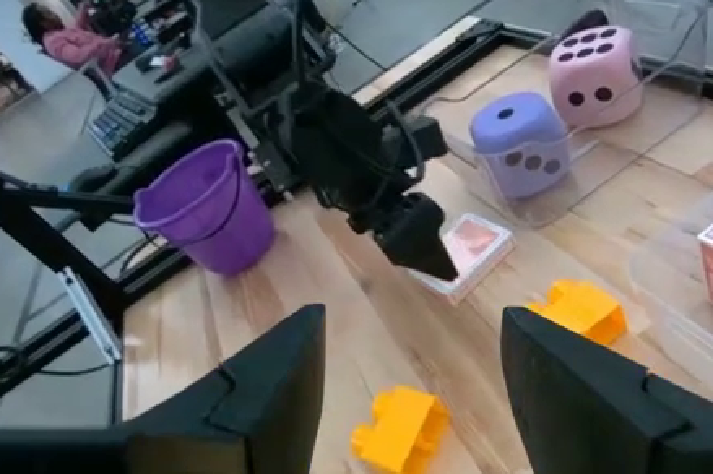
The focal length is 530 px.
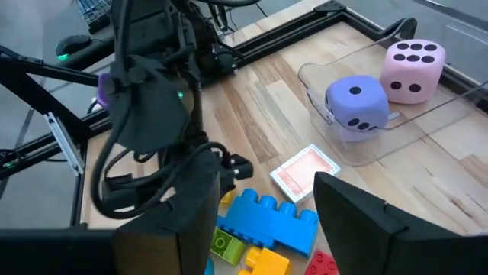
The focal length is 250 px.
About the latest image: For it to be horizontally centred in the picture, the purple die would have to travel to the left.
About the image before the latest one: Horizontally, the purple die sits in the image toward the right.
